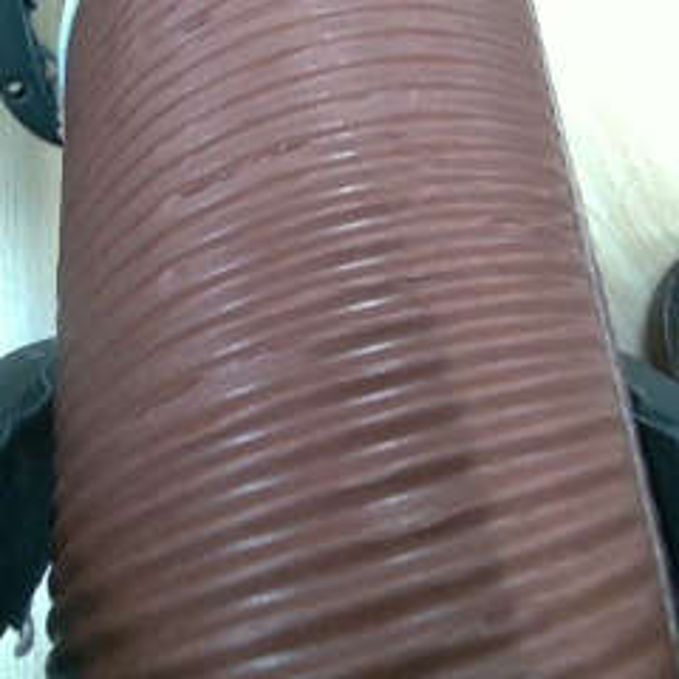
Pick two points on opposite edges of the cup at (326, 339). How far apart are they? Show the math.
Real size: about 6.2 cm
Opposite edges: (60, 339), (609, 339)
Apparent size = 609 - 60 = 549 px
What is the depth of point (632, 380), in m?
0.080
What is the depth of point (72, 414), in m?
0.069
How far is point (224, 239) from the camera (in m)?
0.059
